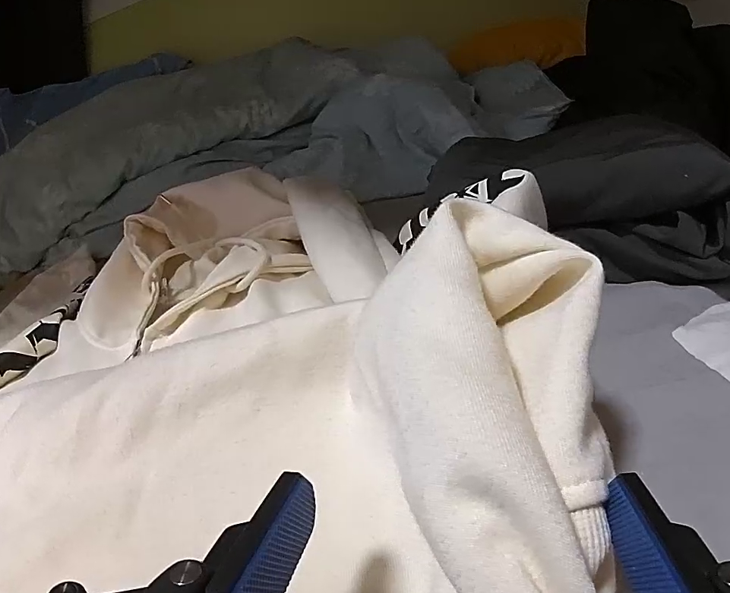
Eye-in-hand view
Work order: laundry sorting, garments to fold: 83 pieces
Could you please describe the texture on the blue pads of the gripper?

Fine ridges

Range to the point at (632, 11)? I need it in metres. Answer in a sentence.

The distance from the camera to the point at (632, 11) is 0.501 meters.

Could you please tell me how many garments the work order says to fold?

The work order says to fold 83 pieces.

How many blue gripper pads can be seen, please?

Two blue gripper pads can be seen.

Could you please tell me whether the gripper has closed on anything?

No, its jaws are open, with part of the pale garment between them.

